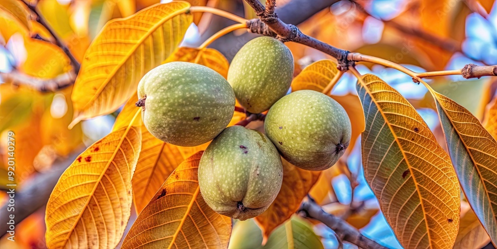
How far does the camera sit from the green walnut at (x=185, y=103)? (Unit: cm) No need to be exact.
Roughly 24 centimeters
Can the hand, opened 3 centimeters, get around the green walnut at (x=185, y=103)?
No
